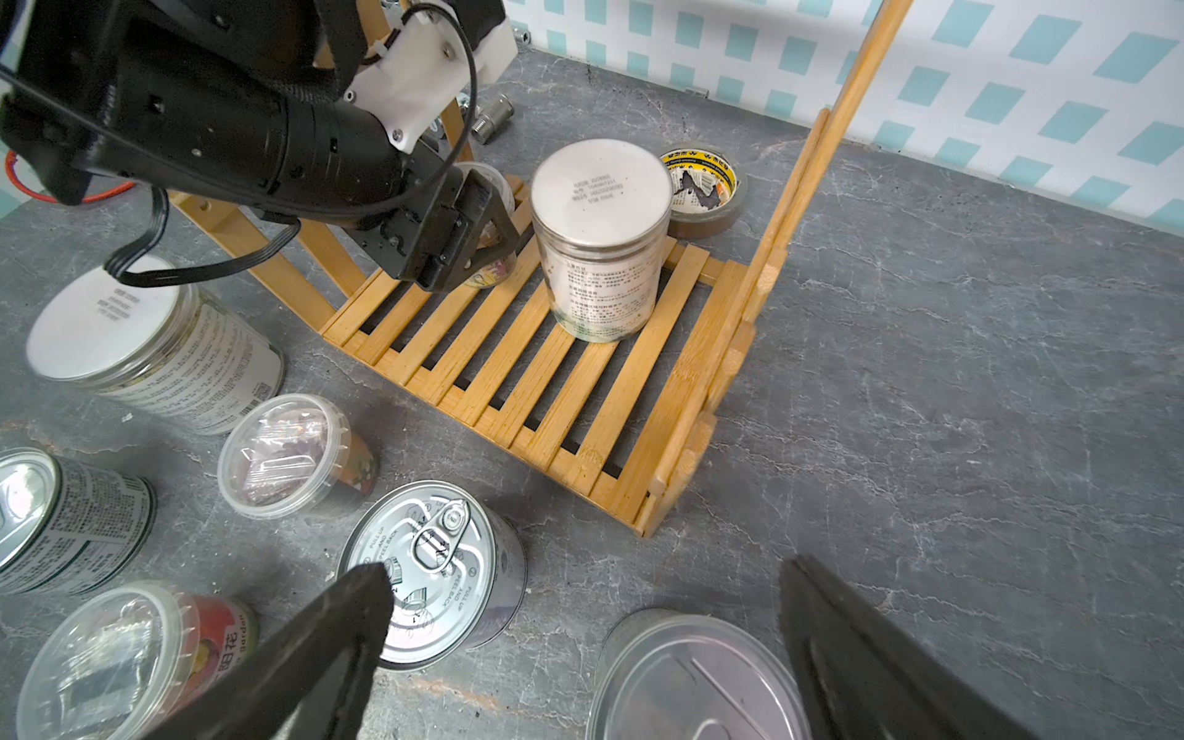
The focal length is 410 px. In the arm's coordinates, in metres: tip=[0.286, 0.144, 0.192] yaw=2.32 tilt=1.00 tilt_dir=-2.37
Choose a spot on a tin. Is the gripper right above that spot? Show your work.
Tin: pixel (691, 673)
Where the gripper would land: (597, 612)
Offset right in the image ≈ 0.034 m
Offset up in the image ≈ -0.019 m
Image right, in the arm's axes = (cos(yaw), sin(yaw)) = (cos(2.32), sin(2.32)) = (-0.681, 0.732)
Image up, in the arm's axes = (-sin(yaw), cos(yaw)) = (-0.732, -0.681)
Move = offset right × image right + offset up × image up = 0.034 × (-0.681, 0.732) + (-0.019) × (-0.732, -0.681) = (-0.009, 0.038) m
Goal = tip + move = (0.286, 0.144) + (-0.009, 0.038) = (0.277, 0.182) m
Distance to move = √((-0.009)² + 0.038²) = 0.039 m
Lined up (within 0.02 m)? 0.039 ≥ 0.02, so no
